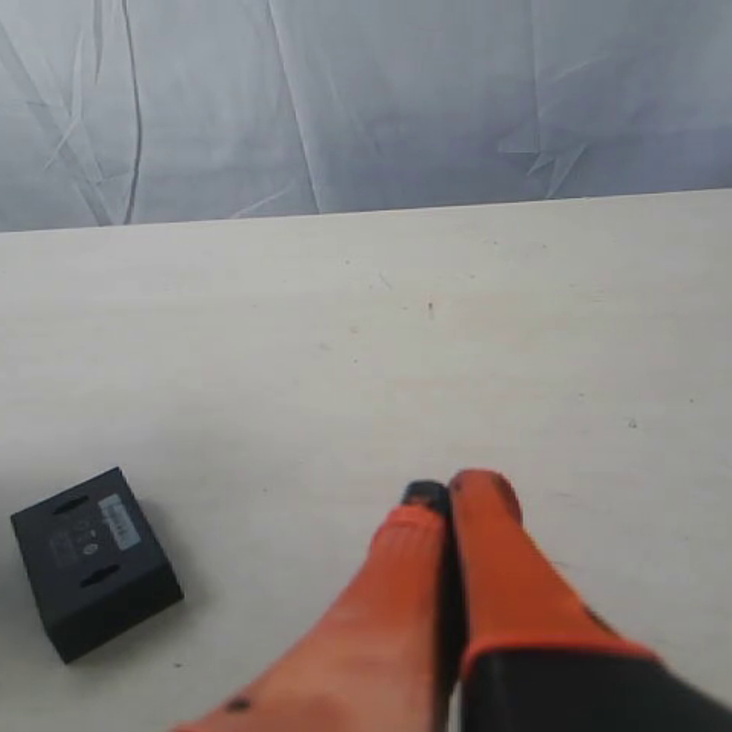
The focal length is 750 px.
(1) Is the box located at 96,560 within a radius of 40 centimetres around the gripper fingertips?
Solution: yes
